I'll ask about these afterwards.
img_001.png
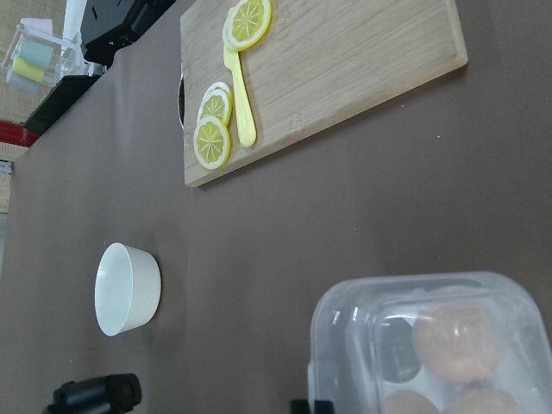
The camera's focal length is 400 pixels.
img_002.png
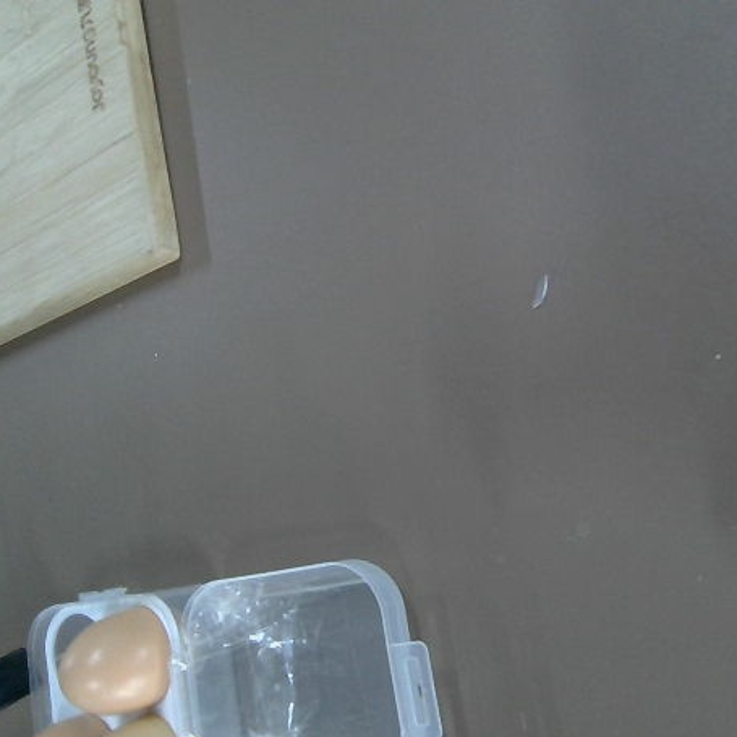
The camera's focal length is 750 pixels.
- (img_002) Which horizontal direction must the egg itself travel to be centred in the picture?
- right
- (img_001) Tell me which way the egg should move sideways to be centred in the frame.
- left
